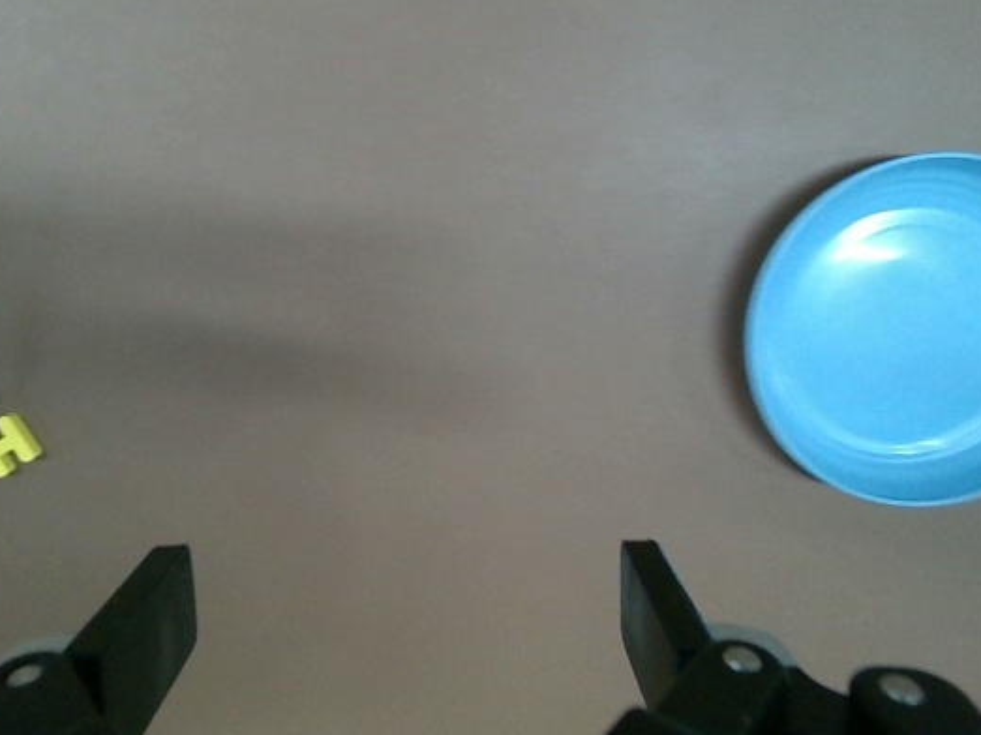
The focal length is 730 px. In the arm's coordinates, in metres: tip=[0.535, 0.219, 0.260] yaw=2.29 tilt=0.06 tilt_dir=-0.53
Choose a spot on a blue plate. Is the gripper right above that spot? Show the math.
Blue plate: at (899, 330)
Going straight down, the gripper lands at: (457, 329)
Gap right in the image ≈ 0.252 m
Gap up in the image ≈ 0.000 m
Image right, in the arm's axes = (cos(yaw), sin(yaw)) = (cos(2.29), sin(2.29)) = (-0.659, 0.752)
Image up, in the arm's axes = (-sin(yaw), cos(yaw)) = (-0.752, -0.659)
Move = gap right × image right + gap up × image up = 0.252 × (-0.659, 0.752) + 0.000 × (-0.752, -0.659) = (-0.166, 0.190) m
New position = tip + move = (0.535, 0.219) + (-0.166, 0.190) = (0.369, 0.409) m
Length of the move = √((-0.166)² + 0.190²) = 0.252 m
Lined up (within 0.02 m)? 0.252 ≥ 0.02, so no
